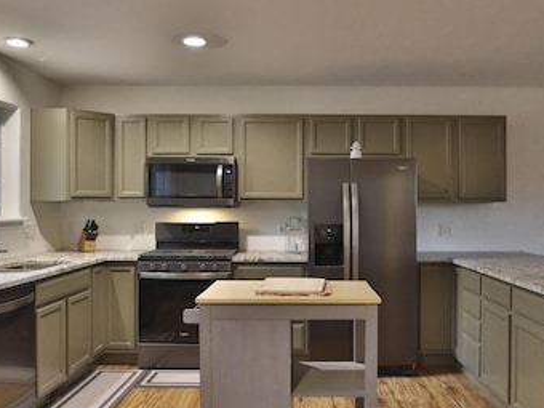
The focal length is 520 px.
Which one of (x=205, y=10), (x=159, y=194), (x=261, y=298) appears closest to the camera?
(x=261, y=298)

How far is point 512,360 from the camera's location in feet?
9.85

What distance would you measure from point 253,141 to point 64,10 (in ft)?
6.31

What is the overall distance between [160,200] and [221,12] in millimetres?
1949

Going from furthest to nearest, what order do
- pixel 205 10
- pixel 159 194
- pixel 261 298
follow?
pixel 159 194
pixel 205 10
pixel 261 298

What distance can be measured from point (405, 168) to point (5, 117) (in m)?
3.19

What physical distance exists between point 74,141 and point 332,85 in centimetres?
229

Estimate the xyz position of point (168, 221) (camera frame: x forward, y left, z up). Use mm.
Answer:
(4891, 947, -164)

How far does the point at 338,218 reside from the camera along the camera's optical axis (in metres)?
4.07

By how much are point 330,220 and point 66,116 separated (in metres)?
2.34

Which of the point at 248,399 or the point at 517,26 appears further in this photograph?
the point at 517,26

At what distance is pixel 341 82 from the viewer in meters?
4.65

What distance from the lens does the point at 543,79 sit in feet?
14.5

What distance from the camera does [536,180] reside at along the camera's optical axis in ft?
15.7

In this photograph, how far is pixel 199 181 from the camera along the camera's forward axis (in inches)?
177

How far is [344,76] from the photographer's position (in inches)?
174

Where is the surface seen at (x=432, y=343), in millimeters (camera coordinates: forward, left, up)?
(4200, -1319, -1140)

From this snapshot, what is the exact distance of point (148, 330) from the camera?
4246 millimetres

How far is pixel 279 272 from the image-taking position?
4.19 metres

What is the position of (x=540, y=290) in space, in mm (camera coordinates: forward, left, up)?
(2558, -1350, -435)

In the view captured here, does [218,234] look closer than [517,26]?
No

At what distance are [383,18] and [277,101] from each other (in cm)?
190
